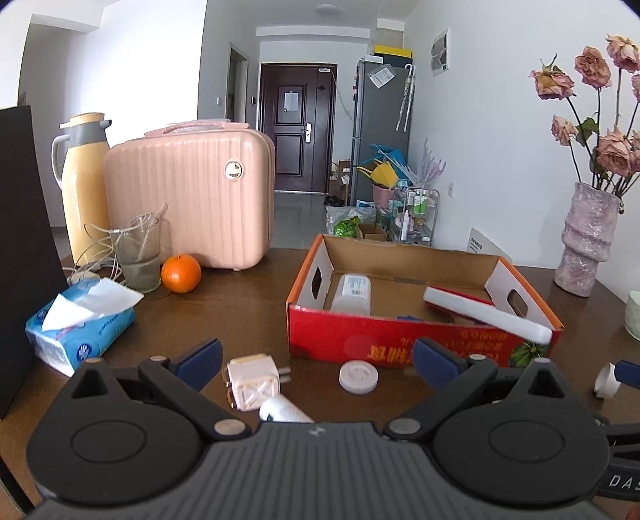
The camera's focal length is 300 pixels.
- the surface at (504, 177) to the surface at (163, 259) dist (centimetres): 135.9
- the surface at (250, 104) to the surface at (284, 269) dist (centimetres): 407.9
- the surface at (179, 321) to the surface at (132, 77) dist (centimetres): 297.8
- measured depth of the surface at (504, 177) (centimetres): 113.4
